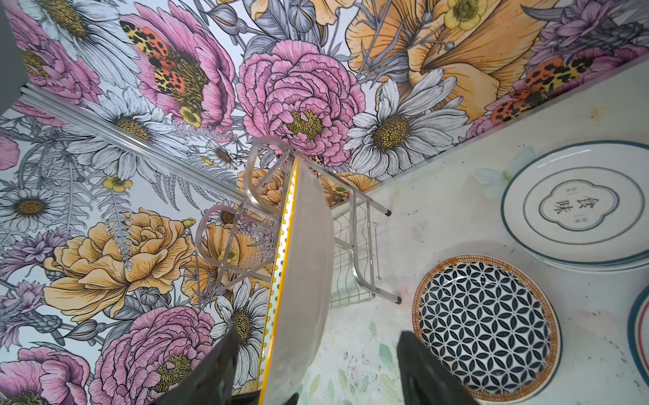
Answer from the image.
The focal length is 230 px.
gripper advance to level with the petal-patterned plate @ (485, 322):
197 millimeters
lateral move to align with the petal-patterned plate @ (485, 322):
right: 281 millimeters
